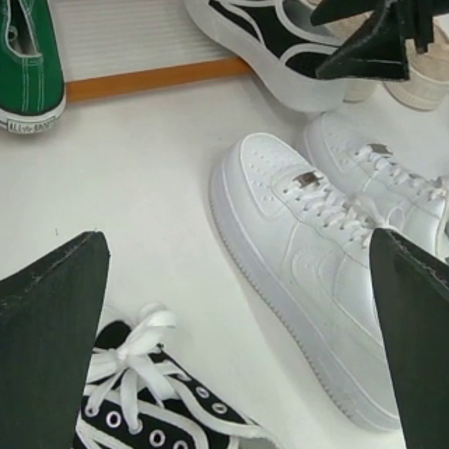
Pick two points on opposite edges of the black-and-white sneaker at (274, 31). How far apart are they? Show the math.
Physical size ≈ 8.8 cm
Opposite edges: (247, 62), (303, 0)
Apparent size = sqrt((303 - 247)^2 + (62 - 0)^2) = 84 px
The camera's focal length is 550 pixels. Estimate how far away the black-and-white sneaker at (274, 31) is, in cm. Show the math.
Depth = focal length * physical size / apparent size = 550 * 8.8 / 84 = 57.6 cm
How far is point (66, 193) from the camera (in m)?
0.47
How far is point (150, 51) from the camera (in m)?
0.61
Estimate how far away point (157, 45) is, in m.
0.62
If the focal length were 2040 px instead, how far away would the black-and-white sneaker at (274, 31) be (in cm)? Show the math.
Depth = focal length * physical size / apparent size = 2040 * 8.8 / 84 = 213.7 cm
